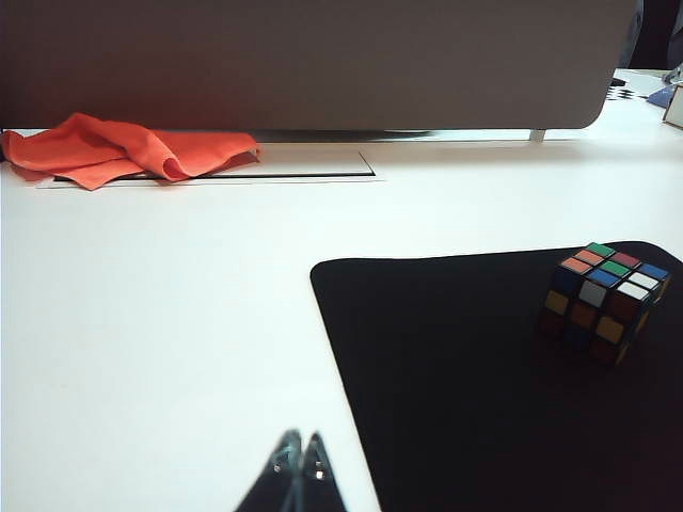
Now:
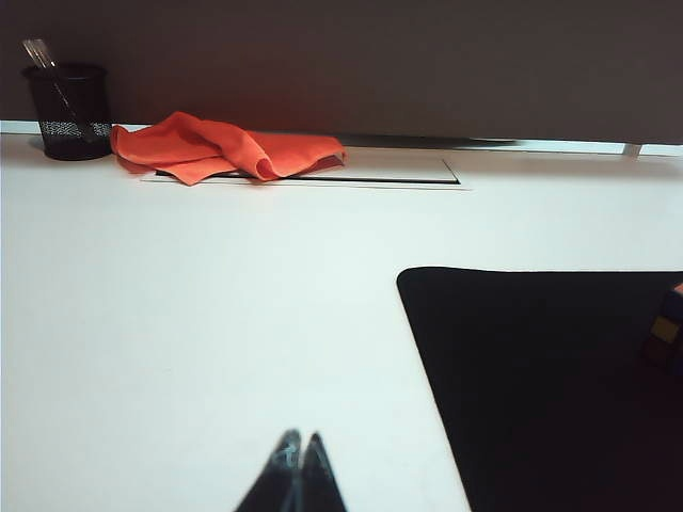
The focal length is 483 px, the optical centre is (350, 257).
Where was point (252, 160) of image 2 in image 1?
[158, 160]
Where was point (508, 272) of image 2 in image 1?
[419, 259]
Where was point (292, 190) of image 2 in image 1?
[205, 189]
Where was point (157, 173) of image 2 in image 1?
[55, 179]
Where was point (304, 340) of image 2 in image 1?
[213, 343]
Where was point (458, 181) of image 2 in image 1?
[373, 173]
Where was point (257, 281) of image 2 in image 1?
[164, 285]
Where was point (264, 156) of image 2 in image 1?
[170, 155]
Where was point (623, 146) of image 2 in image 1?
[529, 132]
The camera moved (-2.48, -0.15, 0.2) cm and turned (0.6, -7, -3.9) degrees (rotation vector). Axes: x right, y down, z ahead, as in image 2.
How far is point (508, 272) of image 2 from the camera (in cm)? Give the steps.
Match in image 1: (419, 259)
Lens distortion: small
With the camera's turn undone = (419, 259) rotated by (-0.6, 7, 3.9) degrees = (480, 271)
Parallax in x = 480 − 508 = -28 px
Pixels from centre = 480 − 350 = 130 px
Depth = (focal length × move right − pixels from centre × move ahead) ÷ parallax = (483 × (-2.48) − 130 × 0.2) ÷ (-28) = (-1197.84 − 26) ÷ (-28) = -1223.84 ÷ (-28) = 43.7 cm
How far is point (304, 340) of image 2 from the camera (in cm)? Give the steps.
Match in image 1: (213, 343)
Lens distortion: small
With the camera's turn undone = (213, 343) rotated by (-0.6, 7, 3.9) degrees = (269, 339)
Parallax in x = 269 − 304 = -35 px
Pixels from centre = 269 − 350 = -81 px
Depth = (focal length × move right − pixels from centre × move ahead) ÷ parallax = (483 × (-2.48) − (-81) × 0.2) ÷ (-35) = (-1197.84 − (-16.2)) ÷ (-35) = -1181.64 ÷ (-35) = 33.8 cm
